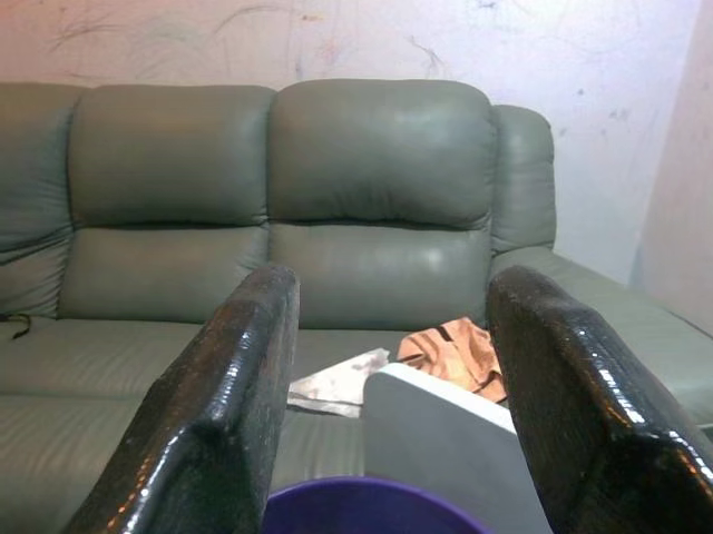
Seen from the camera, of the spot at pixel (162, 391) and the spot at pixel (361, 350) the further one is the spot at pixel (361, 350).
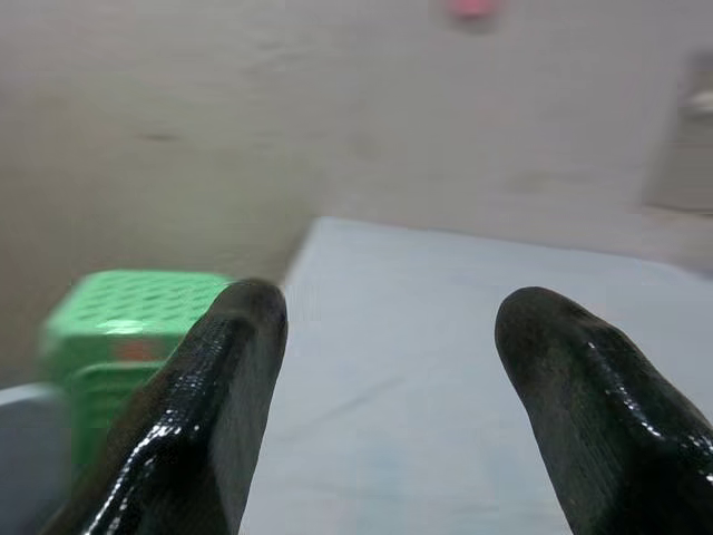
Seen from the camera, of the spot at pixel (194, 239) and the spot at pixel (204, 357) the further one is the spot at pixel (194, 239).
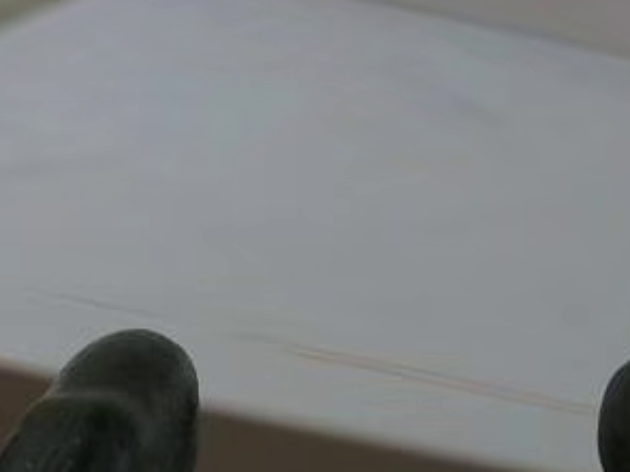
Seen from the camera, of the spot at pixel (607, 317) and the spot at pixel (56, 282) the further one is the spot at pixel (607, 317).
